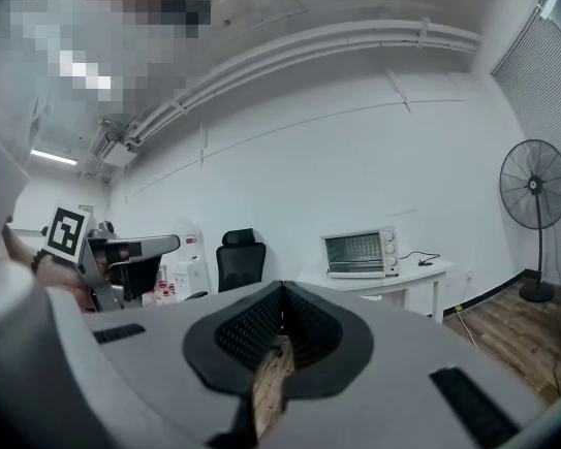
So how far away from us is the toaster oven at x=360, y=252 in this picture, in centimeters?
Somewhere near 99.4 cm.

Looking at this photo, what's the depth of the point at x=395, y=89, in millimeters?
1040 mm, roughly.

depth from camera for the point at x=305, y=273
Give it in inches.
43.3 in.

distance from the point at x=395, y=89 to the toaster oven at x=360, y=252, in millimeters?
Roughly 1728 mm.

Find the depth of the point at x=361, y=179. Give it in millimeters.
Roughly 1219 mm.

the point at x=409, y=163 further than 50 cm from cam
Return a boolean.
True

